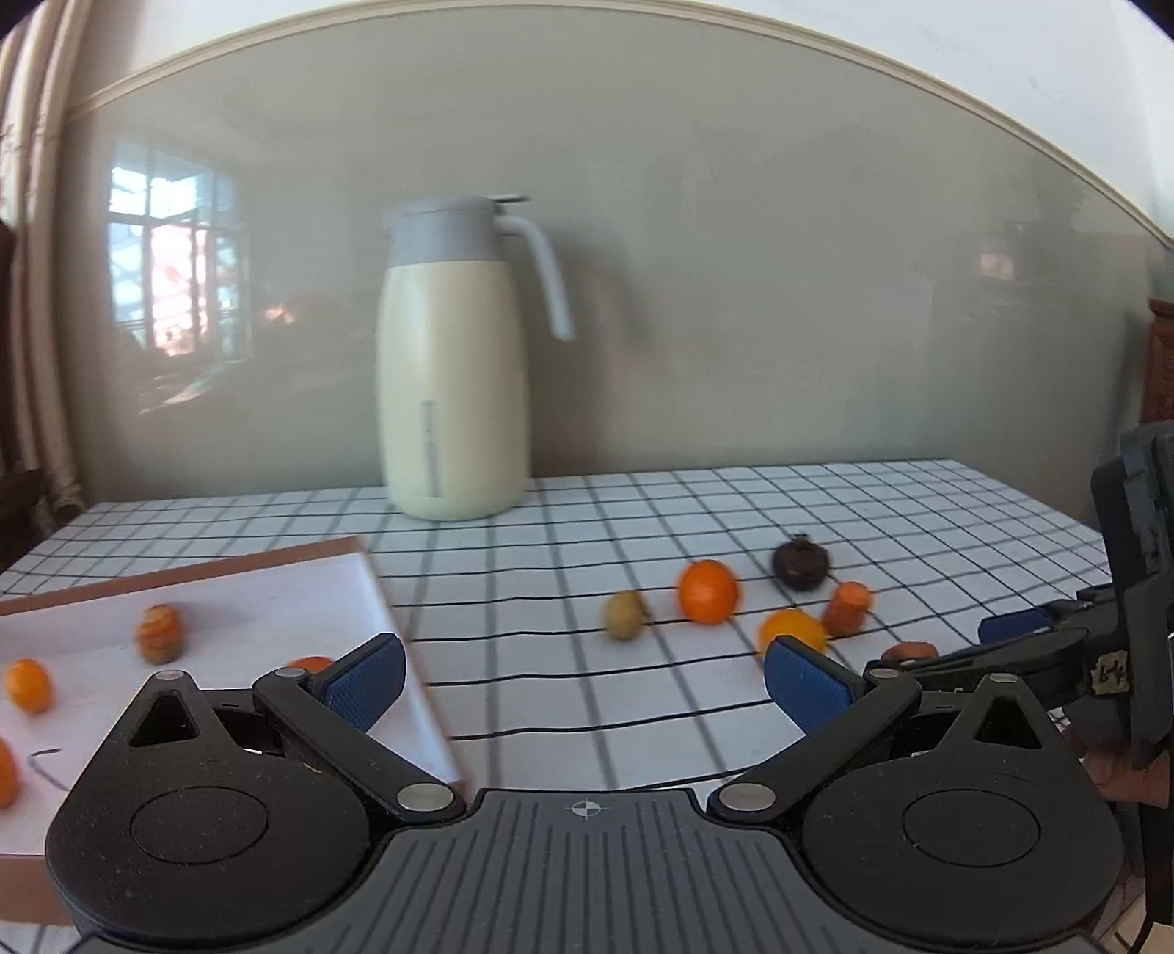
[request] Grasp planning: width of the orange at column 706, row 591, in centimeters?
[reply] Approx. 3.9 cm
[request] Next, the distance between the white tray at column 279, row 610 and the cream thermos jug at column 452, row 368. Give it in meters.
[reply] Approx. 0.229 m
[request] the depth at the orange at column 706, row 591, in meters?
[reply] Approx. 0.309 m
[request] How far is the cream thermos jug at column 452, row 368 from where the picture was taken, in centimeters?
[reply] Approx. 42.3 cm
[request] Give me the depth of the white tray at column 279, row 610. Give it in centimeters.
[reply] Approx. 30.4 cm
